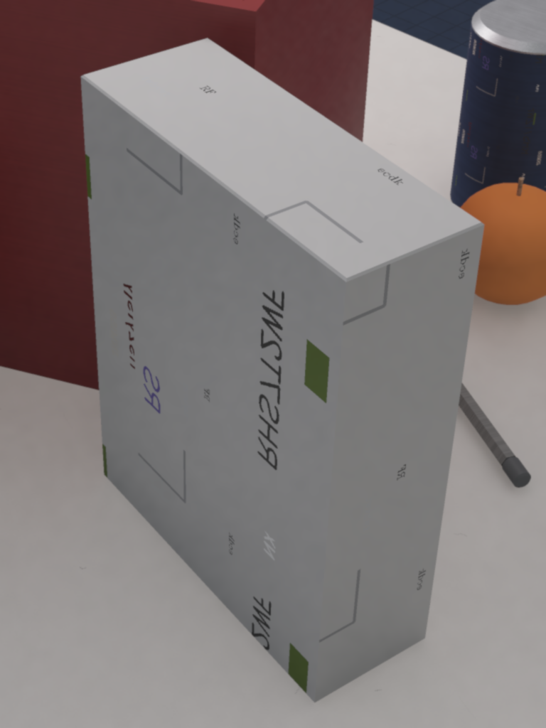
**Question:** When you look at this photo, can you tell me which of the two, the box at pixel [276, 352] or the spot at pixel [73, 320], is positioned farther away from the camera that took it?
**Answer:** the spot at pixel [73, 320]

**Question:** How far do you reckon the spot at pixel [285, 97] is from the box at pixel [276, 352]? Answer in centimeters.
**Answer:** 10.4 centimeters

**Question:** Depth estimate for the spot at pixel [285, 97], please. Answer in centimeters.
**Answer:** 54.9 centimeters

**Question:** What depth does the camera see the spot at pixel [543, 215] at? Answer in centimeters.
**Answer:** 77.0 centimeters

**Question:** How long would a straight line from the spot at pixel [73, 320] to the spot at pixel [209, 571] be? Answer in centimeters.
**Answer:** 15.8 centimeters

